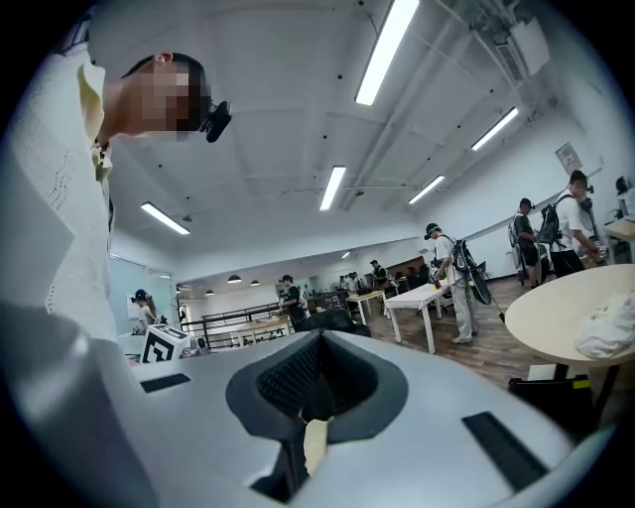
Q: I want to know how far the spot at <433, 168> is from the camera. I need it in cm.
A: 353.0 centimetres.
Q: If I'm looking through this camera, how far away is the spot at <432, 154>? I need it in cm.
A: 302.2 centimetres.
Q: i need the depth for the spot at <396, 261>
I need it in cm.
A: 606.2 centimetres.
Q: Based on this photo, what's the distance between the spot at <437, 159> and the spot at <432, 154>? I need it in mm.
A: 340 millimetres.
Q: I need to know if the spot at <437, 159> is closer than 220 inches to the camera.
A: Yes.
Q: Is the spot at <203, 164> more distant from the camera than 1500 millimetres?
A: Yes.
